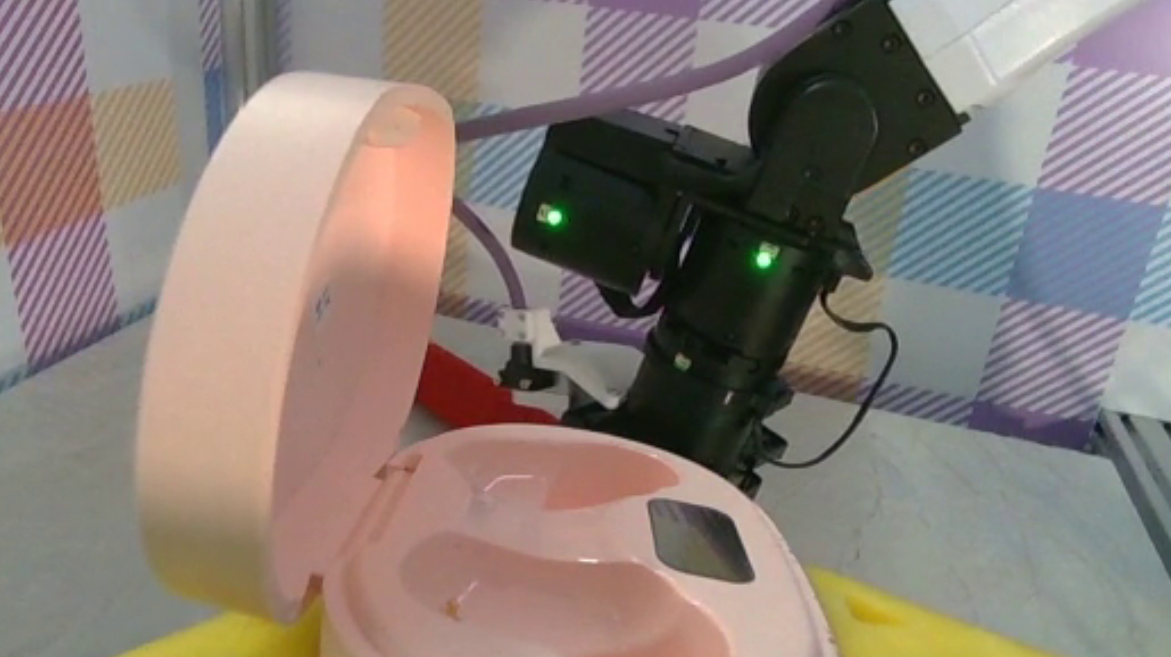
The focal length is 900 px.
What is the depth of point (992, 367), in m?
0.702
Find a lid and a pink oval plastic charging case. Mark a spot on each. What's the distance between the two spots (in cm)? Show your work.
Lid: pixel (230, 462), depth ~ 5.2 cm
Pink oval plastic charging case: pixel (574, 637), depth ~ 6.6 cm
Difference across the image ~ 2.6 cm
Depth difference = 6.6 - 5.2 = 1.4 cm
Straight-line distance = sqrt(difference across the image**2 + depth difference**2) = sqrt(2.6**2 + 1.4**2) = 3.0 cm
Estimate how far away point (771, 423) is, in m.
0.622
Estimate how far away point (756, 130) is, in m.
0.324
